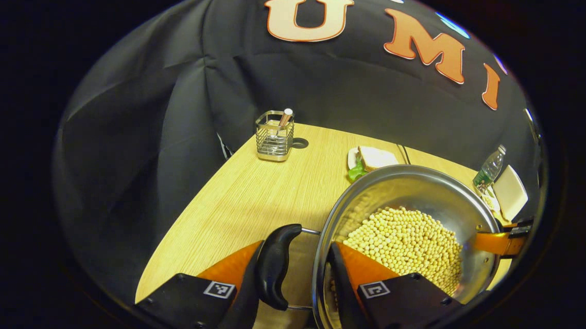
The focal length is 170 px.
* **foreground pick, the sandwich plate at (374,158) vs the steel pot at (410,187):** The steel pot
